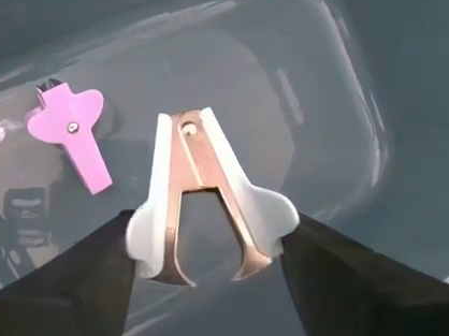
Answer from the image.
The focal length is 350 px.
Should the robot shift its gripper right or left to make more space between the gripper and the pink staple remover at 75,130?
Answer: Right.
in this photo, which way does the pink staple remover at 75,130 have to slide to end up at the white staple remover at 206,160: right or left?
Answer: Right.
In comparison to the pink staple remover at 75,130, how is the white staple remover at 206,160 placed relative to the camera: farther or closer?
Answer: Closer.
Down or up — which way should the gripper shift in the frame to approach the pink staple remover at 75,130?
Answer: Up.
